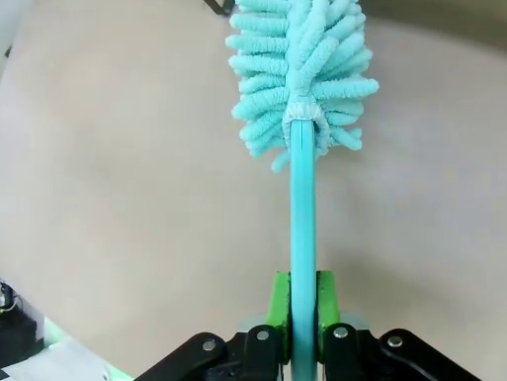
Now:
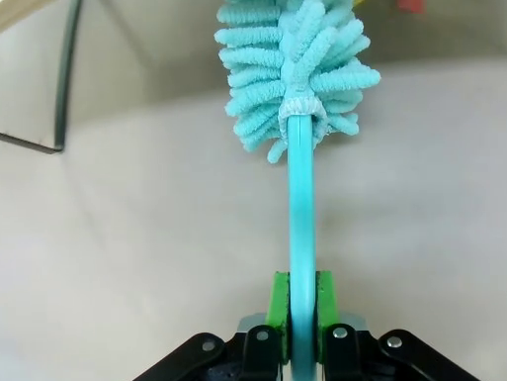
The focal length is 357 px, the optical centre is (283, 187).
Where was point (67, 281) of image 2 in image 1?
[188, 121]
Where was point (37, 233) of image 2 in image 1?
[171, 74]
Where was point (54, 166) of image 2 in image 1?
[211, 26]
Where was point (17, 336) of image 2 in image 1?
[105, 159]
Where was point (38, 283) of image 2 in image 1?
[154, 116]
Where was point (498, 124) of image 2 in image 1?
out of view
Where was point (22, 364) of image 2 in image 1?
[97, 185]
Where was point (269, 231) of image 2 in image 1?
[384, 133]
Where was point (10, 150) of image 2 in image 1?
[166, 2]
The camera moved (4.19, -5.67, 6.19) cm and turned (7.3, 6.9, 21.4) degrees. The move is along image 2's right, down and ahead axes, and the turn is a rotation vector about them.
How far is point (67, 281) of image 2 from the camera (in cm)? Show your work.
In image 1: (188, 121)
Lens distortion: too large to triangulate
Depth ≈ 25.2 cm
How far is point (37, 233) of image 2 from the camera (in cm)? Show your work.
In image 1: (171, 74)
Lens distortion: too large to triangulate
Depth ≈ 26.2 cm
